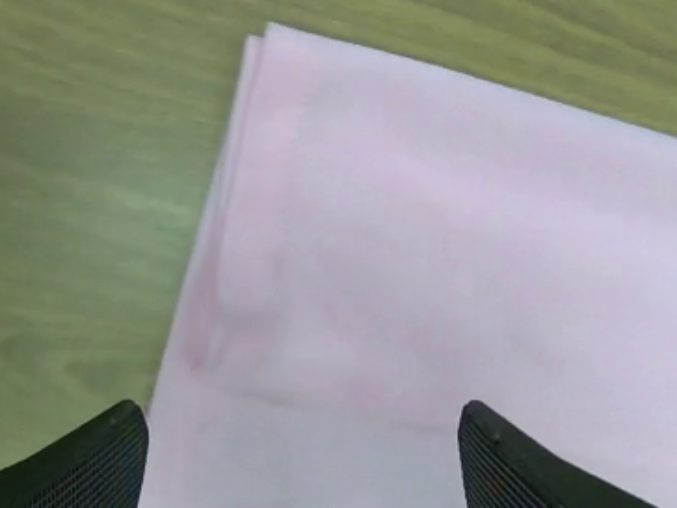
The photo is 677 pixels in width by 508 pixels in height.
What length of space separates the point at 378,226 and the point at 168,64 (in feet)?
0.28

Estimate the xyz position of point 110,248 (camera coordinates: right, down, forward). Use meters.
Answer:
(-0.073, -0.002, 0.234)

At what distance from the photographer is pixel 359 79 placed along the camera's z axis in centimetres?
23.9

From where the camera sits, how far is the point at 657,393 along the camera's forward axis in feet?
0.80

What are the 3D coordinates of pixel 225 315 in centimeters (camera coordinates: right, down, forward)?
(-3.6, 2.0, 23.4)

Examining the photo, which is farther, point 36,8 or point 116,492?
point 36,8

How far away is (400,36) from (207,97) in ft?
0.21

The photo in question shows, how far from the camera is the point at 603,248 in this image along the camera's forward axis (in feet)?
0.80

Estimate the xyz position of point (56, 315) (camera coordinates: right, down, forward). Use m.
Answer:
(-0.091, 0.020, 0.232)

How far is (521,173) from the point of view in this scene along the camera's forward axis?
242 millimetres

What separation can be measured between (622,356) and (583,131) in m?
0.08

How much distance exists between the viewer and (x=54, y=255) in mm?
233

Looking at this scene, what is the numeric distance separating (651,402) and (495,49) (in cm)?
12.9

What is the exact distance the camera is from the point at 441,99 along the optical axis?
241mm

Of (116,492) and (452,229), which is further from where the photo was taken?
(452,229)

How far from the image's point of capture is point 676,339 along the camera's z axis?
0.24 m

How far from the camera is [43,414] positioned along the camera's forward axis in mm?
231

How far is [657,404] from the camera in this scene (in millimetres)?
243

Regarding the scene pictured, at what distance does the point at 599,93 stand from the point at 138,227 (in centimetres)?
15.6

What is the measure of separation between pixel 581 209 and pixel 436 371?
72mm
